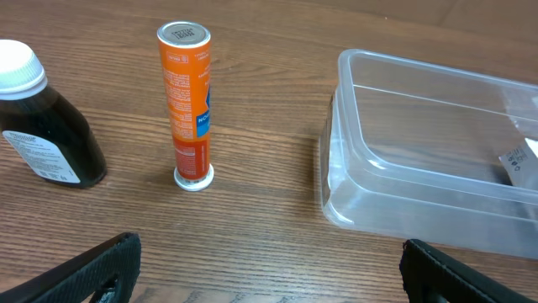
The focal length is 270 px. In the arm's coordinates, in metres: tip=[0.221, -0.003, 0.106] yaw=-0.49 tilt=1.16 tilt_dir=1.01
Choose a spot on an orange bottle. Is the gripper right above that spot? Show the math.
Orange bottle: at (183, 36)
Going straight down, the gripper lands: below the image
Error right in the image ~ -0.048 m
Error up in the image ~ 0.100 m
Image right, in the arm's axes = (cos(yaw), sin(yaw)) = (cos(-0.49), sin(-0.49)) = (0.882, -0.471)
Image up, in the arm's axes = (-sin(yaw), cos(yaw)) = (0.471, 0.882)
Move = error right * image right + error up * image up = -0.048 * (0.882, -0.471) + 0.100 * (0.471, 0.882) = (0.005, 0.111) m
Goal = tip + move = (0.221, -0.003) + (0.005, 0.111) = (0.226, 0.108) m
Length of the move = sqrt(0.005**2 + 0.111**2) = 0.111 m
Lined up (within 0.02 m)? 0.111 >= 0.02, so no
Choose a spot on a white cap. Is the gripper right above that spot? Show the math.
White cap: at (23, 78)
Going straight down, the gripper lands: below the image
Error right in the image ~ -0.136 m
Error up in the image ~ 0.091 m
Image right, in the arm's axes = (cos(yaw), sin(yaw)) = (cos(-0.49), sin(-0.49)) = (0.882, -0.471)
Image up, in the arm's axes = (-sin(yaw), cos(yaw)) = (0.471, 0.882)
Move = error right * image right + error up * image up = -0.136 * (0.882, -0.471) + 0.091 * (0.471, 0.882) = (-0.077, 0.144) m
Goal = tip + move = (0.221, -0.003) + (-0.077, 0.144) = (0.144, 0.141) m
Length of the move = sqrt((-0.077)**2 + 0.144**2) = 0.163 m
Lined up (within 0.02 m)? 0.163 >= 0.02, so no
